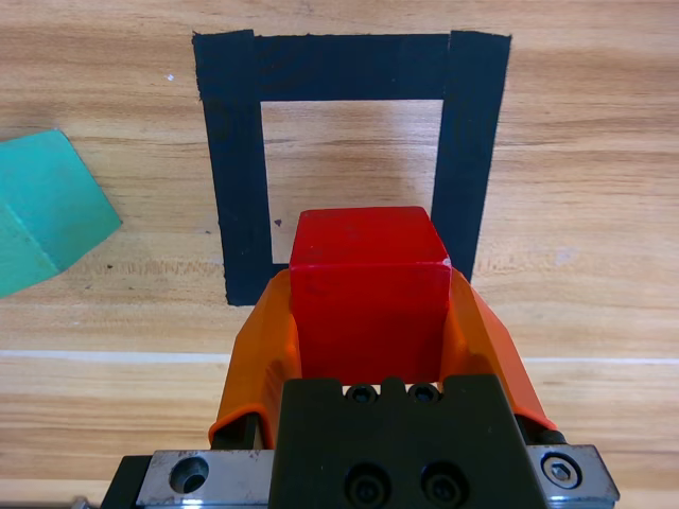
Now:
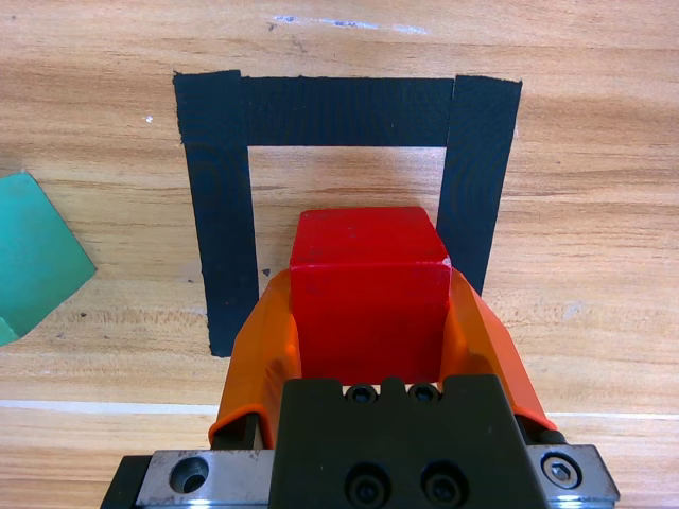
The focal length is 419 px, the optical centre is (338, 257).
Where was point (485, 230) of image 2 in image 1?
[480, 179]
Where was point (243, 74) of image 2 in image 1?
[256, 33]
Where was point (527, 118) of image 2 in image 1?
[517, 70]
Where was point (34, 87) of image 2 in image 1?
[66, 49]
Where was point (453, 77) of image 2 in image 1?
[448, 33]
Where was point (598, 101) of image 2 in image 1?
[583, 53]
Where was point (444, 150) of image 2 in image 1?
[440, 102]
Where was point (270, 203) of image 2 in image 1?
[281, 155]
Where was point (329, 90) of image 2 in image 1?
[334, 47]
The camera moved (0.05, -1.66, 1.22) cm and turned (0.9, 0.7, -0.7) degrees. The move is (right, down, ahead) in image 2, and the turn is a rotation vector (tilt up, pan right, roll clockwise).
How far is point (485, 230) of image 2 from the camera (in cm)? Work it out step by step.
Same point in image 1: (480, 179)
Lens distortion: small
Corrected for the turn = (480, 179) rotated by (-0.9, -0.7, 0.7) degrees = (475, 188)
Shift in y = 188 - 230 = -42 px
Pixels from centre = 188 - 257 = -69 px
Depth = (focal length * move down - pixels from centre * move ahead) / shift = (419 * (-1.66) - (-69) * 1.22) / (-42) = (-695.54 - (-84.18)) / (-42) = -611.36 / (-42) = 14.6 cm
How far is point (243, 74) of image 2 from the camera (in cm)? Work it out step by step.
Same point in image 1: (256, 33)
Lens distortion: small
Corrected for the turn = (256, 33) rotated by (-0.9, -0.7, 0.7) degrees = (254, 40)
Shift in y = 40 - 74 = -34 px
Pixels from centre = 40 - 257 = -217 px
Depth = (focal length * move down - pixels from centre * move ahead) / shift = (419 * (-1.66) - (-217) * 1.22) / (-34) = (-695.54 - (-264.74)) / (-34) = -430.8 / (-34) = 12.7 cm
